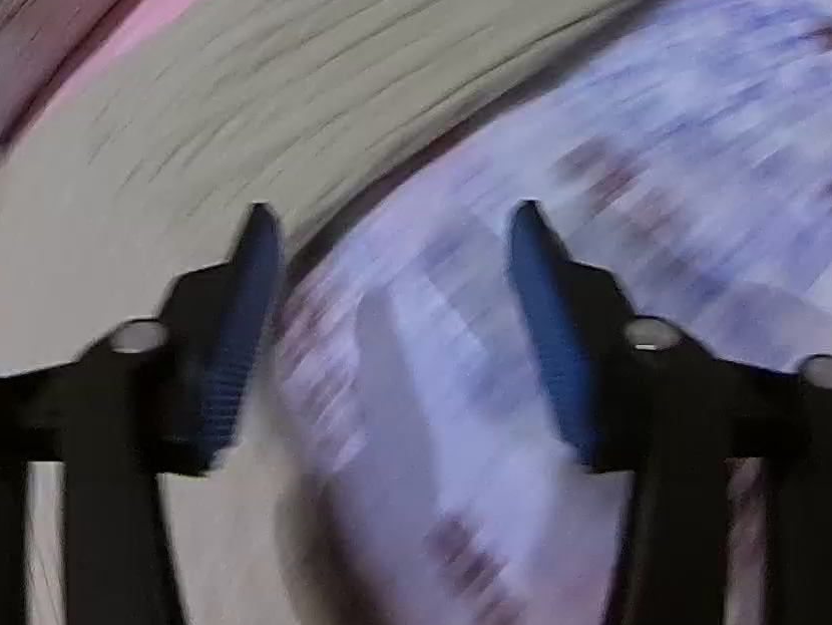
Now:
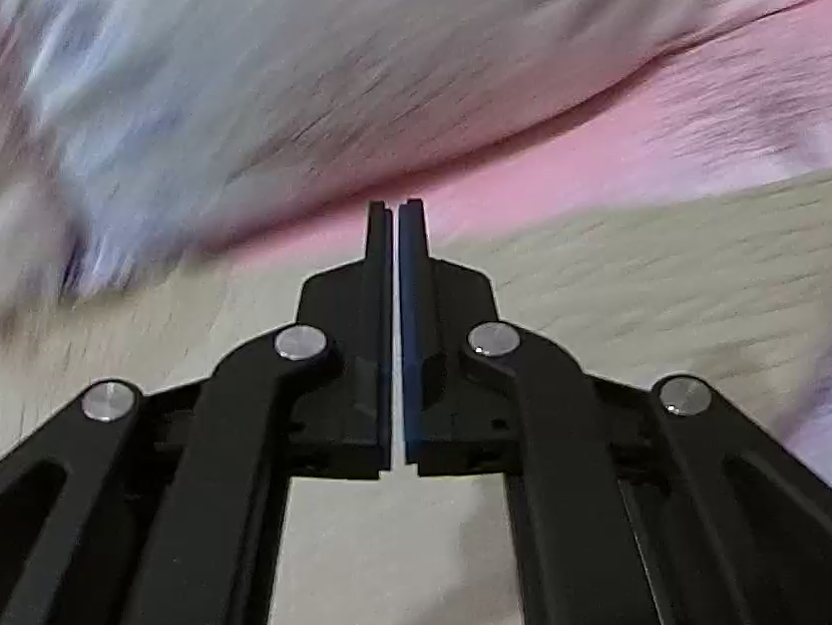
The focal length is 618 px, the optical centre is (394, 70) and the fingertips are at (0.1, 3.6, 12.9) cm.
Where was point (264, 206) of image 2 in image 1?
[14, 87]
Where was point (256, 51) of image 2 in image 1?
out of view
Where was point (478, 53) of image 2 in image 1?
out of view
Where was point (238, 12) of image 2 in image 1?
out of view
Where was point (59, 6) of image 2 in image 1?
out of view
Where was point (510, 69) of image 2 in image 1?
out of view
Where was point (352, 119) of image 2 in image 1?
out of view
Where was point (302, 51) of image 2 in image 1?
out of view
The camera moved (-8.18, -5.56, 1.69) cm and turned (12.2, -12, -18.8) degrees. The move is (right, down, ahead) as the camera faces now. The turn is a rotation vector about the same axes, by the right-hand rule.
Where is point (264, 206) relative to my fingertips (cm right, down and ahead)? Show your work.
In image 1: (14, 87)
Lens distortion: too large to triangulate
Depth by eye ≈ 31.1 cm
Right of the camera ≈ -6.8 cm
Down from the camera ≈ 7.1 cm
Offset = (right, down, depth) − fingertips = (-6.8, 7.1, 31.1) − (0.1, 3.6, 12.9) = (-6.9, 3.5, 18.2) cm
Is that point where the fingertips would close? no
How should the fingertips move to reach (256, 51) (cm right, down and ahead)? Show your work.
In image 1: out of view, so can't triangulate
Depth by eye ≈ 27.0 cm
Right of the camera ≈ -6.2 cm
Down from the camera ≈ -0.8 cm
Offset = (right, down, depth) − fingertips = (-6.2, -0.8, 27.0) − (0.1, 3.6, 12.9) = (-6.3, -4.4, 14.1) cm
Is that point where the fingertips would close? no
